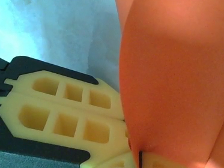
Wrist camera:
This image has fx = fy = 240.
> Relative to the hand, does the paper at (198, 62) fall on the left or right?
right
